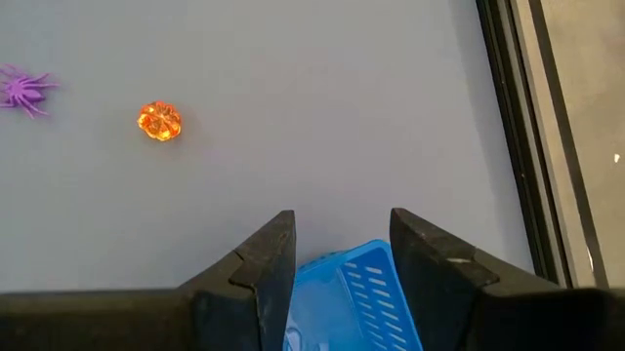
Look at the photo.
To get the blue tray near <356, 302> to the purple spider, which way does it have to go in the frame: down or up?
up

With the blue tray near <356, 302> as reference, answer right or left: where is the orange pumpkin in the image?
left

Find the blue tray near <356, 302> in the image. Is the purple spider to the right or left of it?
left

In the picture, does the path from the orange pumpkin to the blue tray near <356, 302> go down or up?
down

